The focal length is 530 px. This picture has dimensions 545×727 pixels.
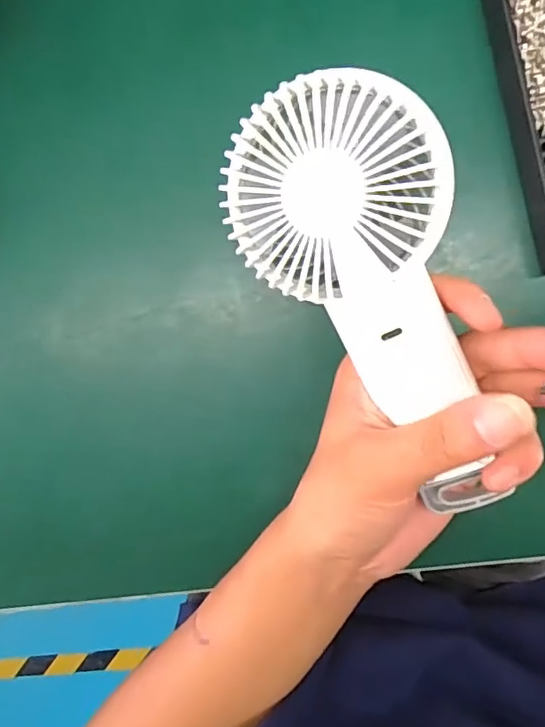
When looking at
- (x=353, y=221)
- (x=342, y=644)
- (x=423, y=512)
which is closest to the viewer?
(x=353, y=221)

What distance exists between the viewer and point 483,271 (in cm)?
26.1

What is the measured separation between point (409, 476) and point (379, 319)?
59 mm

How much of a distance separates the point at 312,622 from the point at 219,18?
12.03 inches

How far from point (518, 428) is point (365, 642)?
0.199 meters

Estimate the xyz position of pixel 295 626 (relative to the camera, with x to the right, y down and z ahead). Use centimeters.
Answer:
(1.0, 12.1, 24.4)

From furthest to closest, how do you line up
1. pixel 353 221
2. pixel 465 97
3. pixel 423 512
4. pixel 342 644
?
pixel 342 644
pixel 465 97
pixel 423 512
pixel 353 221

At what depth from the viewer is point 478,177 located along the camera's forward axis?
264 millimetres

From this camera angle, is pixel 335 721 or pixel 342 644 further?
pixel 342 644

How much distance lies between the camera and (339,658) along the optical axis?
11.58 inches

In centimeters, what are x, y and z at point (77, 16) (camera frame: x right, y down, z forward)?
(-10.2, -18.1, 27.7)

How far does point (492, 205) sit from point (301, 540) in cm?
18.7

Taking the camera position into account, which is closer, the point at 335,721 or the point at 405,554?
the point at 405,554

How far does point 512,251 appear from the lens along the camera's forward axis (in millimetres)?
264

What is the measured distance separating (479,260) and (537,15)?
0.346 ft

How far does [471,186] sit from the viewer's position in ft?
0.868

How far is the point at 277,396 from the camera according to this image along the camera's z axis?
28.2 cm

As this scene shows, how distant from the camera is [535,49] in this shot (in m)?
0.232

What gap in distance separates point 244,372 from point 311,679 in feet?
0.547

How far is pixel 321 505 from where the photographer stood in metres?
0.226

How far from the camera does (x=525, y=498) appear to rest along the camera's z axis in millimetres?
287

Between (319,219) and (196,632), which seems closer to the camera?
(319,219)

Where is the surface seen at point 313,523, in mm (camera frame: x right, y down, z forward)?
(18, 70, 230)
